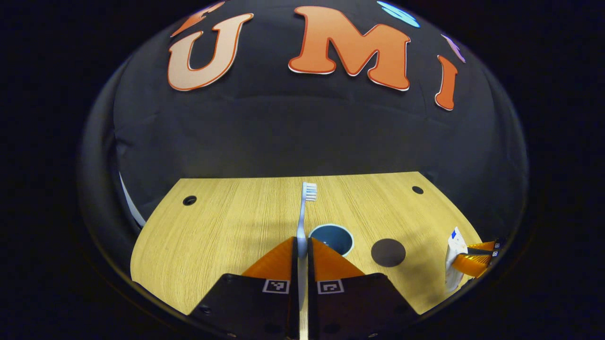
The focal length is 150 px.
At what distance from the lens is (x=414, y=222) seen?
0.337 m

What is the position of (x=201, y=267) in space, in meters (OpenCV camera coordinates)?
(-0.225, 0.240, 0.216)

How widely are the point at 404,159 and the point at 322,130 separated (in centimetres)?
38.9

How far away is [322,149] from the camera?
474 mm

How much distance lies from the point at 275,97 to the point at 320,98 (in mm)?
124

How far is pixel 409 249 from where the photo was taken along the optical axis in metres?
0.262

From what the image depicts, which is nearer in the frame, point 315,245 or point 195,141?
point 315,245

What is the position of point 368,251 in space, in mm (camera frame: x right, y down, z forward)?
(152, 200, 275)

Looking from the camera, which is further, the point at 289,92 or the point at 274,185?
the point at 274,185

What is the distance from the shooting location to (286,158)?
492 mm

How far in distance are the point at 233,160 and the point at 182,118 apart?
0.856ft

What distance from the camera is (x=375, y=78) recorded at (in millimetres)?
323

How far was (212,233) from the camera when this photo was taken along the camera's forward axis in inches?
12.26

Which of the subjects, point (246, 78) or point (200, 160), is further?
point (200, 160)

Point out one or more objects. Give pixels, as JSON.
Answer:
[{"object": "toothbrush", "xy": [301, 233]}]

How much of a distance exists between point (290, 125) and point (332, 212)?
305 mm

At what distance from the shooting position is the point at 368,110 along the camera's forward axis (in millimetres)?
391

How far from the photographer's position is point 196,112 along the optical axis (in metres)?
0.351
